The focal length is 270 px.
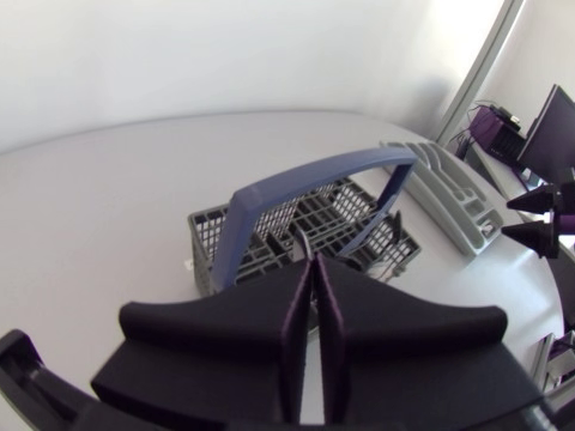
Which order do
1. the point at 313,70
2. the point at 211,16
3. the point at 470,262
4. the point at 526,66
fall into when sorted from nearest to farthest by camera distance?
the point at 211,16 < the point at 470,262 < the point at 313,70 < the point at 526,66

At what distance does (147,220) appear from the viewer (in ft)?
1.185

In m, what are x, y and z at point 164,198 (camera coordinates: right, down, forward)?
(-0.195, -0.024, 0.399)

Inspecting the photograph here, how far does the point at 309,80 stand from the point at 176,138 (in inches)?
16.34

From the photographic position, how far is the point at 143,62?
0.435 m

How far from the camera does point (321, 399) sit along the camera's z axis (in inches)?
10.07

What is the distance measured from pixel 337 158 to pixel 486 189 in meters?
0.900

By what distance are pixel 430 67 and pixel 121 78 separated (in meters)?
1.133

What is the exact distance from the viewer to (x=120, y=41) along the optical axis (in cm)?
37.1

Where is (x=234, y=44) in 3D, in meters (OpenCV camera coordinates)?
(-0.128, -0.377, 0.514)

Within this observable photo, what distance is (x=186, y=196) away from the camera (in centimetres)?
41.3

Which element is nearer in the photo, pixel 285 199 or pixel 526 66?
pixel 285 199

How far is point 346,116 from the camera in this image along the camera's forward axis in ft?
2.693

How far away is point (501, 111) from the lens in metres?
1.031

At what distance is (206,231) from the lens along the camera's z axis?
0.777 feet

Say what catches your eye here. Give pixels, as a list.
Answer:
- slim stem [306, 246]
- basket [290, 222]

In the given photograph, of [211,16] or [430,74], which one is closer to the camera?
[211,16]

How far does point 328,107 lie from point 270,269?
2.405 feet
